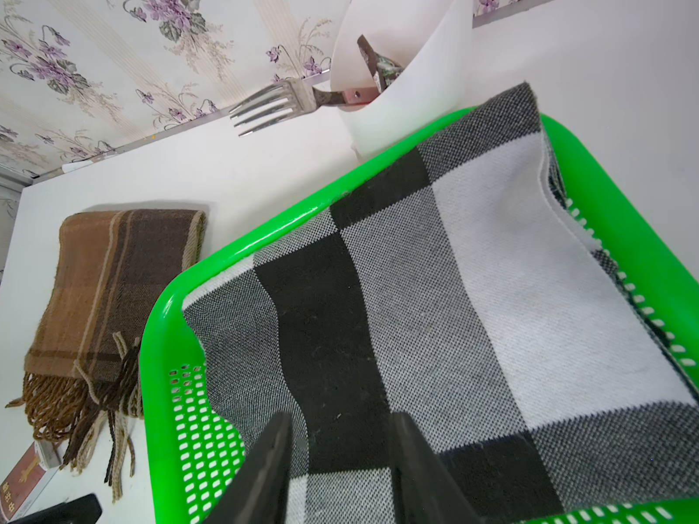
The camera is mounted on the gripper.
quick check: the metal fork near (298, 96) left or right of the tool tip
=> Left.
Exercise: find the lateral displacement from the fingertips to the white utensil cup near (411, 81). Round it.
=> Right 5 cm.
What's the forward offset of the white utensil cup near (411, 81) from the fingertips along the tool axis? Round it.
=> 16 cm.
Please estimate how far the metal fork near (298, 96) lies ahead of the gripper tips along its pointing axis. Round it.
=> 18 cm.
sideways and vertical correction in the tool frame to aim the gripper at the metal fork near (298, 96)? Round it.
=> Left 3 cm, then up 9 cm.
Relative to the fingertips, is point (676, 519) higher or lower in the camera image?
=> Lower.
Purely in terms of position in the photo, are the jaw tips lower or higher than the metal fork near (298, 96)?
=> Lower.
